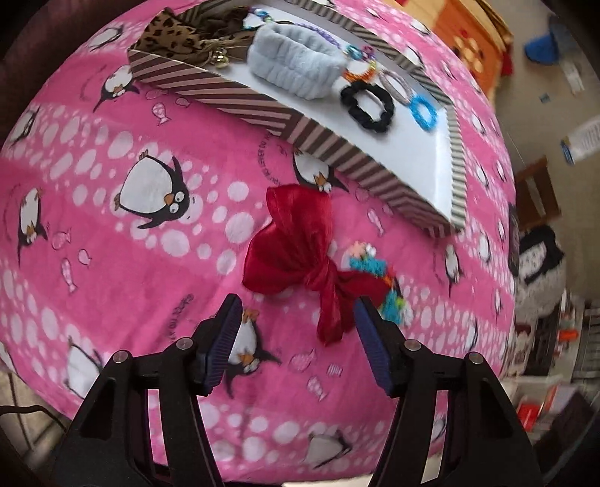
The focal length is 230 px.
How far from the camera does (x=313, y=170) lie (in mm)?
169

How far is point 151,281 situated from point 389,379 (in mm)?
132

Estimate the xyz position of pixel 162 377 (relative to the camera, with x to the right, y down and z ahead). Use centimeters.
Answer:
(-4.3, 4.2, 5.6)

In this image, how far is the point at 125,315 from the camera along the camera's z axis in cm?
10.8

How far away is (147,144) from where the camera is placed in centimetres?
12.5

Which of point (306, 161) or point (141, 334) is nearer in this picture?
point (141, 334)

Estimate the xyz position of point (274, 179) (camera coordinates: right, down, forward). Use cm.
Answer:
(-1.5, -4.6, 15.6)

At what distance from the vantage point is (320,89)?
0.515 feet

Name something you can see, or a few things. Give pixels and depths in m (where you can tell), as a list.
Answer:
- red ribbon bow (296,255): 0.136 m
- striped tray (419,168): 0.218 m
- black scrunchie (368,100): 0.204 m
- grey fluffy band (296,63)

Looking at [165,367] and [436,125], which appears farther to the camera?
[436,125]

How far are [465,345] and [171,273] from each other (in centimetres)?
33.5

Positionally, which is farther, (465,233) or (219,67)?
(465,233)

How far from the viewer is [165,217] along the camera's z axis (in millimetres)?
127

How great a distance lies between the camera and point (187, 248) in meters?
0.130

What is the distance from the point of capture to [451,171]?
213 mm

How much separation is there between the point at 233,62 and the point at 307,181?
0.437 ft

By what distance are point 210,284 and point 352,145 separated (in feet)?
0.410

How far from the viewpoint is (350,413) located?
150mm
